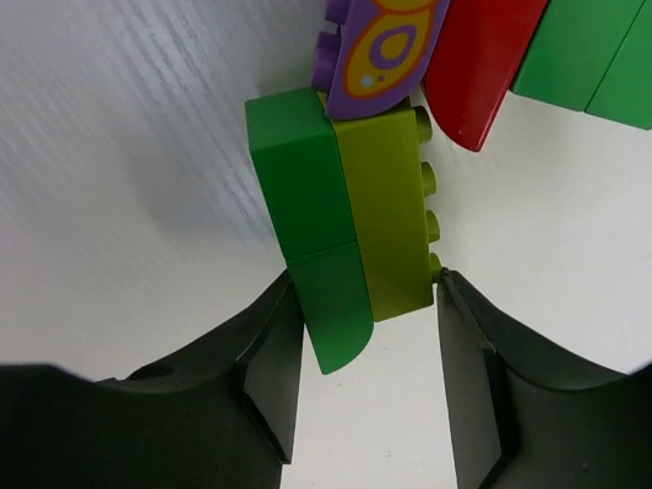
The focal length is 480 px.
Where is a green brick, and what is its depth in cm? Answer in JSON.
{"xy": [293, 148], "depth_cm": 10.6}
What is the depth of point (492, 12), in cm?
9.7
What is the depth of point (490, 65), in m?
0.10
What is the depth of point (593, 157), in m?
0.15
